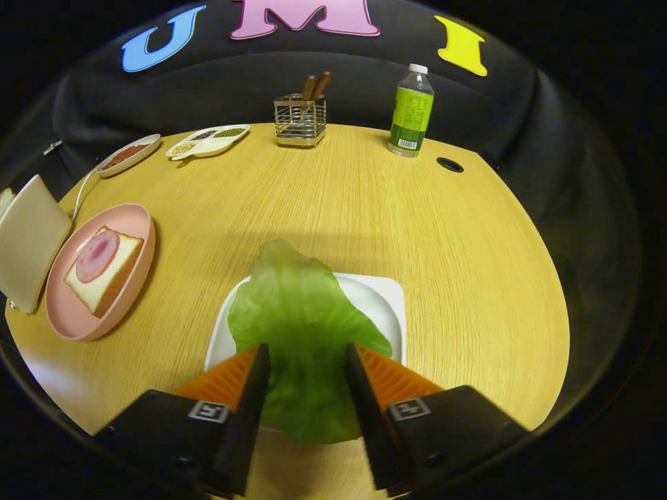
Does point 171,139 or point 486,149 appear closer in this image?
point 171,139

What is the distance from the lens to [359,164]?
340 millimetres

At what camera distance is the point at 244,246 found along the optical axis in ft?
0.689

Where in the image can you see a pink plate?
[128,219]

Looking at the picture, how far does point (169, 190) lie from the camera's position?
28.2 cm

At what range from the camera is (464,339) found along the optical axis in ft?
0.507

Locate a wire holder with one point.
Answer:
(299,119)

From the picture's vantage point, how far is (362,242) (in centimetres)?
22.1

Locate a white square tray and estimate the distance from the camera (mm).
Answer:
(381,296), 178 mm

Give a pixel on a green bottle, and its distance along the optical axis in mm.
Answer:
[412, 111], 281 mm

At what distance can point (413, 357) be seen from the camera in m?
0.146

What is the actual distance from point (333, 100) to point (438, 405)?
2.120ft

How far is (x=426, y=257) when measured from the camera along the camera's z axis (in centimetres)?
21.3

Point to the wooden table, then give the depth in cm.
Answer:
[360,201], 26.8 cm

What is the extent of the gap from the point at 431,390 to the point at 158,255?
10.67 inches

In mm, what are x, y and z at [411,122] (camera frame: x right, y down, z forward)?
(132, -237, 300)

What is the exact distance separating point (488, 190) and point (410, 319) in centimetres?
33.0

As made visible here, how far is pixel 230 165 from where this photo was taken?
33.0cm

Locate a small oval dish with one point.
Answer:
[128, 155]

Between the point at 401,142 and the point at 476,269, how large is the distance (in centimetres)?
27.4

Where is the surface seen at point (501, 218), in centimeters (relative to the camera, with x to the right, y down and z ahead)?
(26.0, -5.8, 27.6)

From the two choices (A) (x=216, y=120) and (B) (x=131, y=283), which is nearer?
(B) (x=131, y=283)
